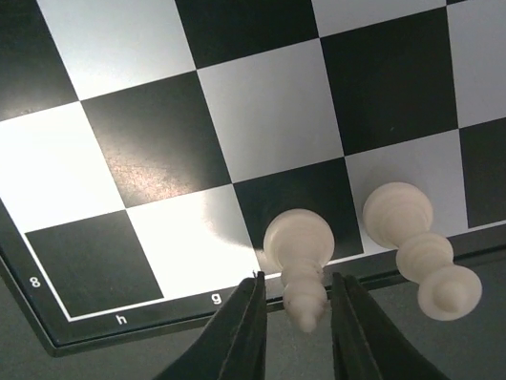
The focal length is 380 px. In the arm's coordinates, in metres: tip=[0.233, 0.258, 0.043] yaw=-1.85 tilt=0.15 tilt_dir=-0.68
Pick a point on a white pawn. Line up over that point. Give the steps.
White pawn: pixel (397, 216)
Spot straight below the gripper: (295, 258)
Gap right in the image ≈ 0.026 m
Gap up in the image ≈ 0.018 m
Image right, in the arm's axes = (cos(yaw), sin(yaw)) = (cos(-1.85), sin(-1.85)) = (-0.276, -0.961)
Image up, in the arm's axes = (-sin(yaw), cos(yaw)) = (0.961, -0.276)
Move = gap right × image right + gap up × image up = 0.026 × (-0.276, -0.961) + 0.018 × (0.961, -0.276) = (0.010, -0.030) m
New position = tip + move = (0.233, 0.258) + (0.010, -0.030) = (0.243, 0.228) m
Distance to move = √(0.010² + (-0.030)²) = 0.032 m
Lined up already (within 0.02 m)? 0.032 ≥ 0.02, so no
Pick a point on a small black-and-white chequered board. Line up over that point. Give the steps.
Small black-and-white chequered board: pixel (189, 88)
Spot straight below the gripper: (295, 258)
Gap right in the image ≈ -0.027 m
Gap up in the image ≈ 0.051 m
Image right, in the arm's axes = (cos(yaw), sin(yaw)) = (cos(-1.85), sin(-1.85)) = (-0.276, -0.961)
Image up, in the arm's axes = (-sin(yaw), cos(yaw)) = (0.961, -0.276)
Move = gap right × image right + gap up × image up = -0.027 × (-0.276, -0.961) + 0.051 × (0.961, -0.276) = (0.056, 0.012) m
New position = tip + move = (0.233, 0.258) + (0.056, 0.012) = (0.289, 0.270) m
Distance to move = √(0.056² + 0.012²) = 0.057 m
Lined up already (within 0.02 m)? 0.057 ≥ 0.02, so no
